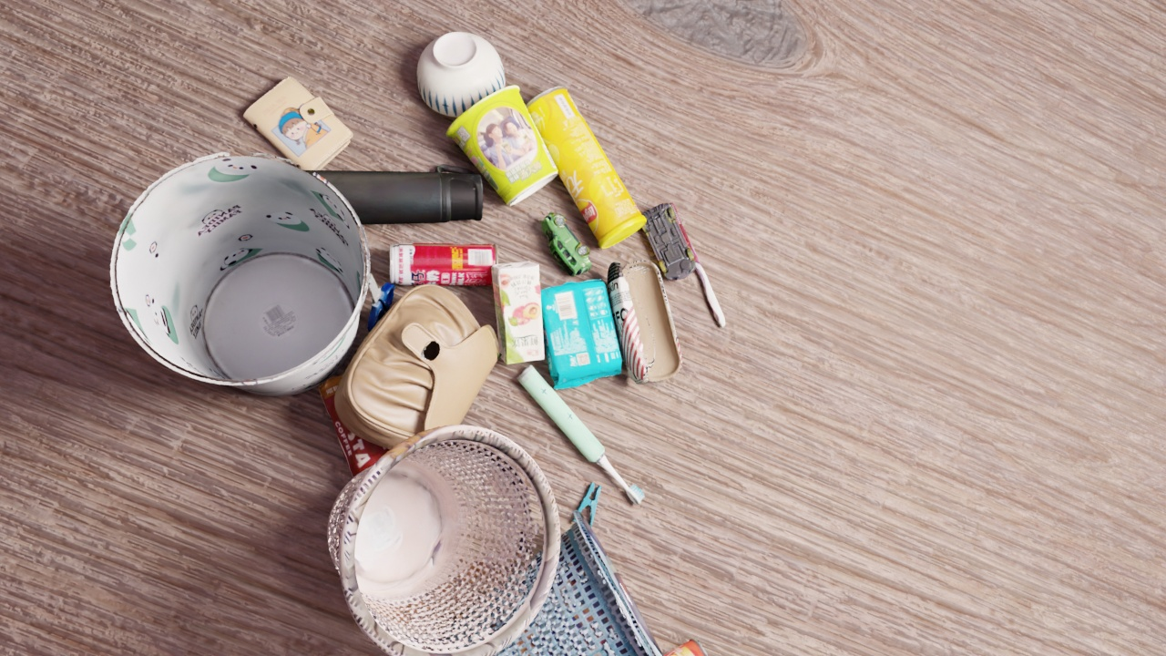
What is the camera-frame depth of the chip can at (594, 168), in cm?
110.8
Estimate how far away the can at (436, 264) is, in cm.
105.1
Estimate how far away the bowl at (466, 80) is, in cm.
109.1
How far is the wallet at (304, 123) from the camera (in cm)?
106.9
